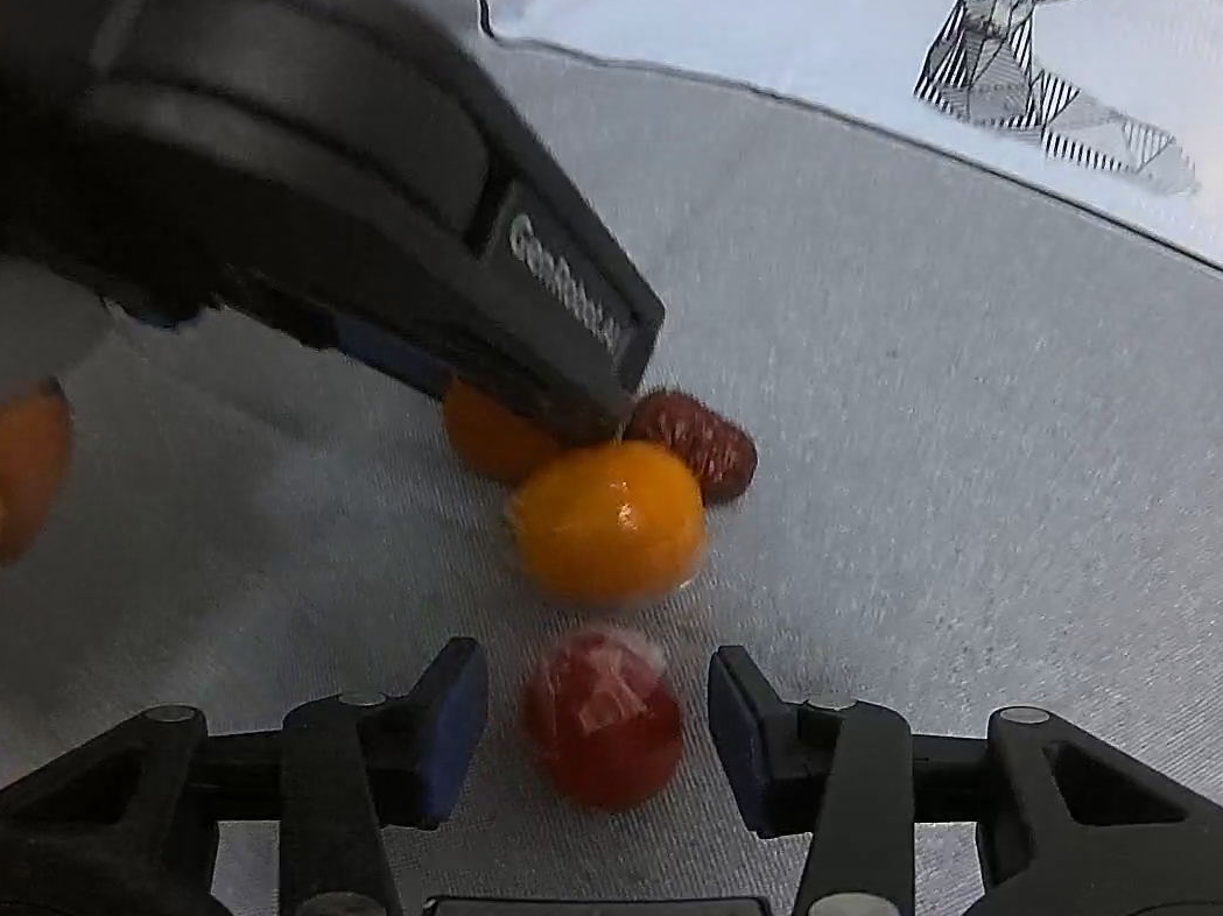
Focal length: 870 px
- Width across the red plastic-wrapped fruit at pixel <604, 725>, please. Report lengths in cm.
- 2.9 cm.
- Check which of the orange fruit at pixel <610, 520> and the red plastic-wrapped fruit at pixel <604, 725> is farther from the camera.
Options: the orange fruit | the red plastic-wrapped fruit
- the orange fruit
